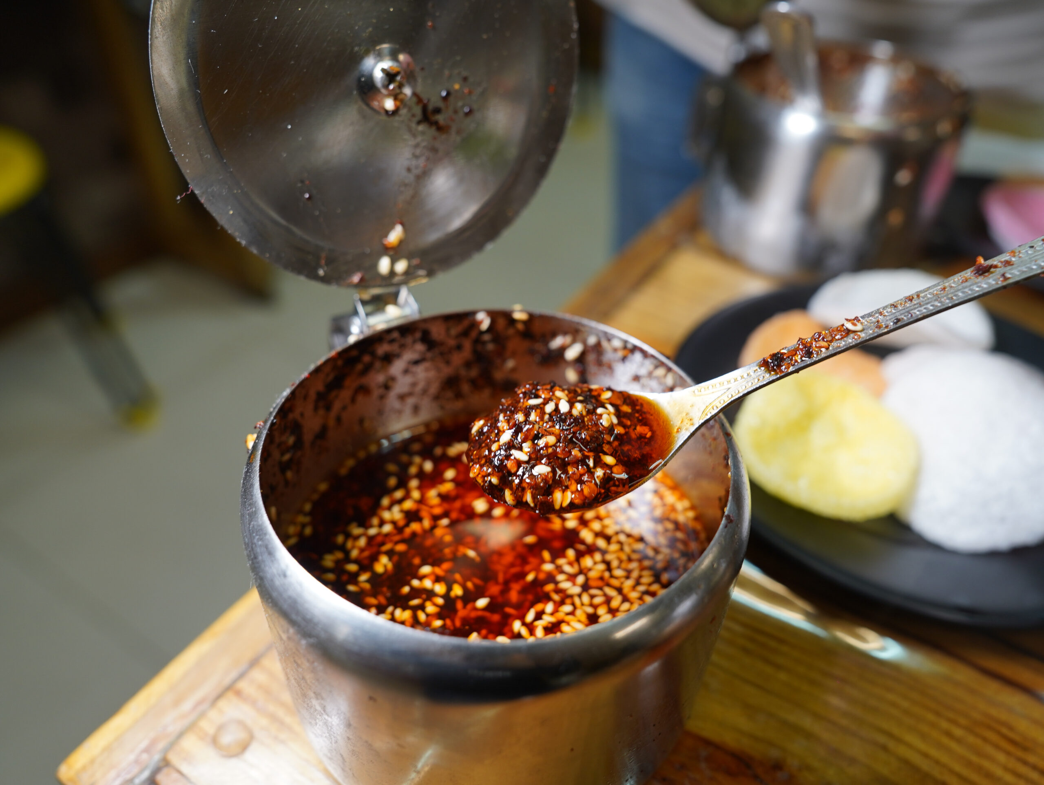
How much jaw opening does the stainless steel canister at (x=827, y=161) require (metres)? I'd say 0.098 metres.
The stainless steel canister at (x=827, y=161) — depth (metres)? It's 0.402 metres away.
